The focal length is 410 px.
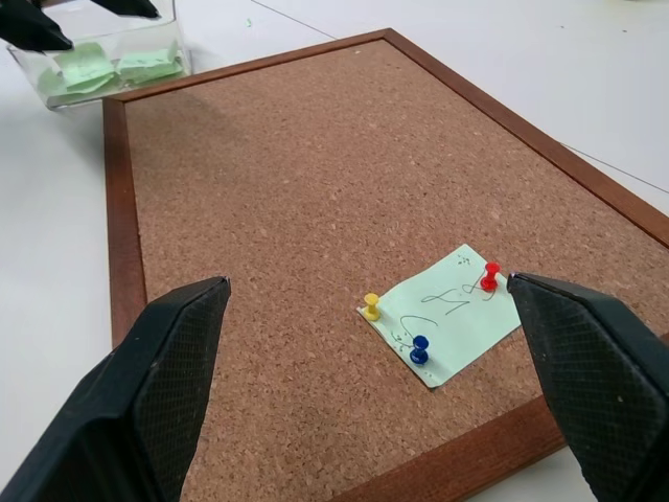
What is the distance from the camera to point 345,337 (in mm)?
189

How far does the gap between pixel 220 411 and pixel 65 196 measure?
0.210 meters

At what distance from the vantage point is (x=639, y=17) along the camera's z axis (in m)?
0.430

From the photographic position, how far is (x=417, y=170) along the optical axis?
266 mm

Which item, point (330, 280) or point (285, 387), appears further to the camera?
point (330, 280)

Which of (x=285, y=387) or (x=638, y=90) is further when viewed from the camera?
(x=638, y=90)

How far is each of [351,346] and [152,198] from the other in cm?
16.8

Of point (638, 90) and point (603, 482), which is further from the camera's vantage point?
point (638, 90)

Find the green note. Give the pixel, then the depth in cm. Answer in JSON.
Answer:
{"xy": [450, 314], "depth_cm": 19.4}

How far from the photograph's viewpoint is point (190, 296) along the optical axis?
0.272 ft

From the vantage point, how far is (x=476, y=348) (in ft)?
0.593

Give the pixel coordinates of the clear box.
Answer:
(105, 63)

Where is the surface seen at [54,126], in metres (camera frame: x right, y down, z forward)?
(-0.240, -0.109, 0.356)

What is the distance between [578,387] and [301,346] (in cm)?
12.8

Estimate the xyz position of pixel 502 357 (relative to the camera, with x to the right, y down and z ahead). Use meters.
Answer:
(0.075, 0.046, 0.178)

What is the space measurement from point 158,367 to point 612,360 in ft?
0.238

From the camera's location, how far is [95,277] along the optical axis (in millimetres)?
233

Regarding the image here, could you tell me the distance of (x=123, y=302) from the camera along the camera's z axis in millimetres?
210

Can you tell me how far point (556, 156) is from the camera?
0.265 meters
